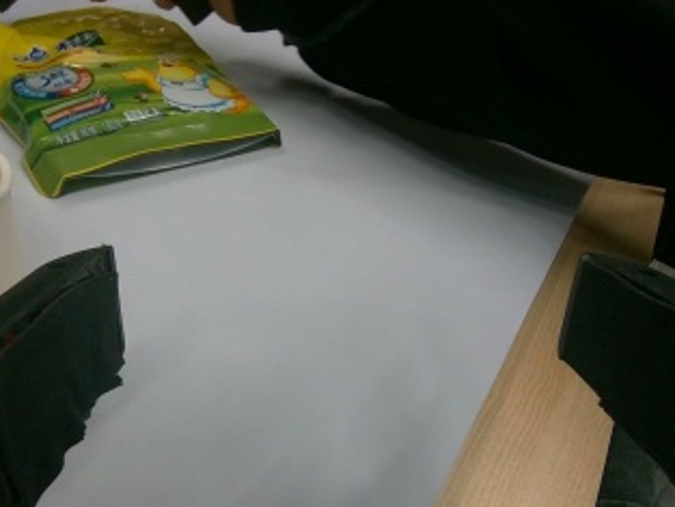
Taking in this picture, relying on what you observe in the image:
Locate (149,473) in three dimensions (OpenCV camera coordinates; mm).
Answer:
(-54, 64, 131)

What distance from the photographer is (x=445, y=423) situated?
0.170 m

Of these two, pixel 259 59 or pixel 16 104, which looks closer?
pixel 16 104

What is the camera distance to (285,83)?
354 mm

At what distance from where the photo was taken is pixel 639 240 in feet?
1.098

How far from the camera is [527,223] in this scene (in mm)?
283

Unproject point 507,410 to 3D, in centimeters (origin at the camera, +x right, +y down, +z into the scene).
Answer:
(7.1, 6.6, 20.3)

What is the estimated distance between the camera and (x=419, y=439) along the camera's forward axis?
163mm

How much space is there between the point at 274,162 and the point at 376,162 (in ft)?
0.214

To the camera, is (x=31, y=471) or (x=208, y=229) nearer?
(x=31, y=471)

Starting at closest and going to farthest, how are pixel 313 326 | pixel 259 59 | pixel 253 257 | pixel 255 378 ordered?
pixel 255 378, pixel 313 326, pixel 253 257, pixel 259 59

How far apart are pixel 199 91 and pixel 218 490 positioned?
0.218 m

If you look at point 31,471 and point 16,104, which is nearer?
point 31,471

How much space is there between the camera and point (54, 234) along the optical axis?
7.42 inches

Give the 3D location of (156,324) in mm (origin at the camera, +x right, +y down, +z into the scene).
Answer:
(-67, 26, 168)

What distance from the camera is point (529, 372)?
22.3cm

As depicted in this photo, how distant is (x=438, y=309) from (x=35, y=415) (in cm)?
17.4

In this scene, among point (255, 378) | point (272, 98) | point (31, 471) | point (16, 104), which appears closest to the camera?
point (31, 471)

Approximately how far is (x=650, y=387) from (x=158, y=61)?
0.985 feet

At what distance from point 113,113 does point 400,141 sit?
18.3 centimetres

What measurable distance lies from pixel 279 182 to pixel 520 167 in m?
0.179

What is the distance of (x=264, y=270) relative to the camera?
0.203 meters

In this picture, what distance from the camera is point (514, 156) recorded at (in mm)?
347
